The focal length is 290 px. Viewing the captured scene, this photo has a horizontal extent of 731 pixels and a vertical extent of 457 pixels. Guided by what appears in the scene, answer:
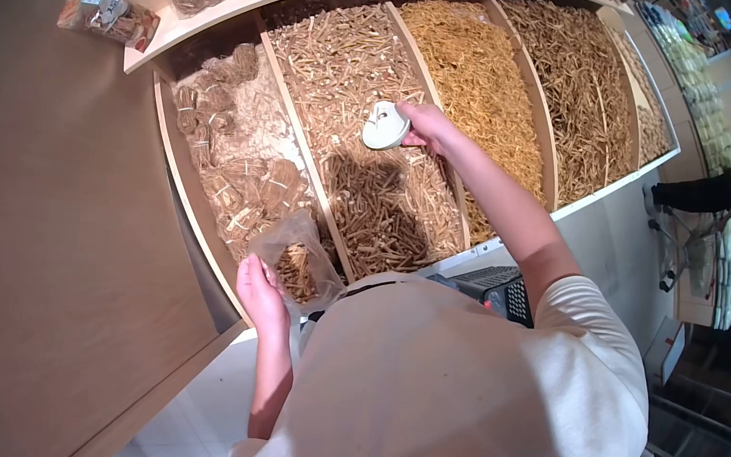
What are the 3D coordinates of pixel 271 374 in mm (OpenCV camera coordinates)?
(-143, 224, 391)

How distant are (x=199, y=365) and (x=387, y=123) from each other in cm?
56.3

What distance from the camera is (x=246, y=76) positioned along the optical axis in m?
0.545

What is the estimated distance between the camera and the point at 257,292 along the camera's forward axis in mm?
396

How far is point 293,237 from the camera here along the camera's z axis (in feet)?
2.094

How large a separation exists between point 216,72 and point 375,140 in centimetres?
38.1

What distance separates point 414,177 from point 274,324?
16.22 inches

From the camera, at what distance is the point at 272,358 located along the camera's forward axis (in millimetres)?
395

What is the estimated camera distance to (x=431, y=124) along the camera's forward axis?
0.466 metres

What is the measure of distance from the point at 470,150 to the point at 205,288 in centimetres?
54.1

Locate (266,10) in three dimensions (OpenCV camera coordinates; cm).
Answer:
(-20.8, -49.0, 48.5)

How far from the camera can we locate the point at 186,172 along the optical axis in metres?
0.521

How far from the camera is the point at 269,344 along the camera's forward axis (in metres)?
0.397

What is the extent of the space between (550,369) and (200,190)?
0.685 meters

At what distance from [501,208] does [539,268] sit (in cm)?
10.3

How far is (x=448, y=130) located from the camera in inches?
17.91

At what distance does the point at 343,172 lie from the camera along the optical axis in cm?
58.0

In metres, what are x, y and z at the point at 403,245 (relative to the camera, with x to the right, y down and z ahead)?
(0.085, 0.039, 0.650)
